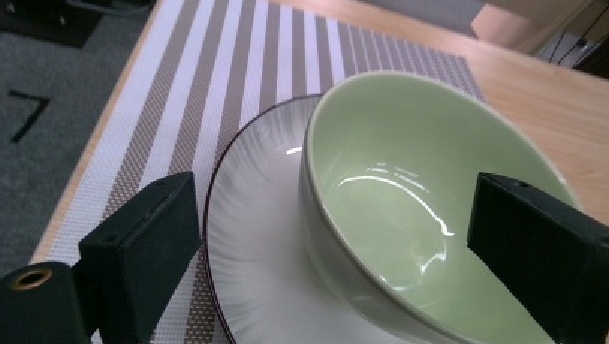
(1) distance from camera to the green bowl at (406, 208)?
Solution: The camera is 7.5 in from the green bowl at (406, 208).
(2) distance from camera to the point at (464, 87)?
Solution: The camera is 12.5 in from the point at (464, 87).
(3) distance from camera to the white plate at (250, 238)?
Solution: The camera is 6.0 in from the white plate at (250, 238).
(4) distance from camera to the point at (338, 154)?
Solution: The camera is 6.8 in from the point at (338, 154).
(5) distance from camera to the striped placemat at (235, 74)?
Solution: The camera is 9.0 in from the striped placemat at (235, 74).
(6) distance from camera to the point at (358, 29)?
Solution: The camera is 12.5 in from the point at (358, 29).
